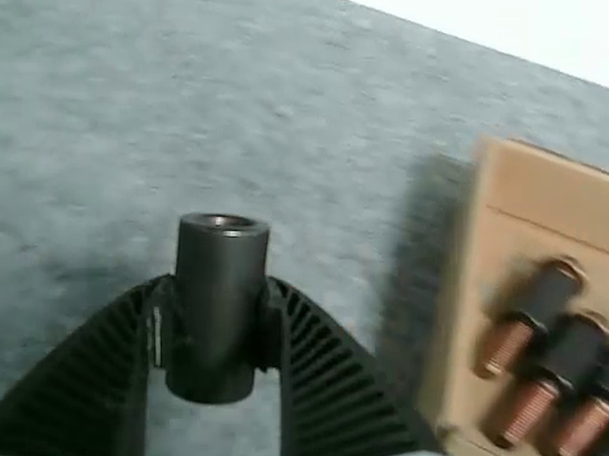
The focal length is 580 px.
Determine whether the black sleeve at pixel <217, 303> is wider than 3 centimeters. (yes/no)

No

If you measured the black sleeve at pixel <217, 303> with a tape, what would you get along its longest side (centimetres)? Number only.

4.0

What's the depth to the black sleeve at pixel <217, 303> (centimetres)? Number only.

11.8

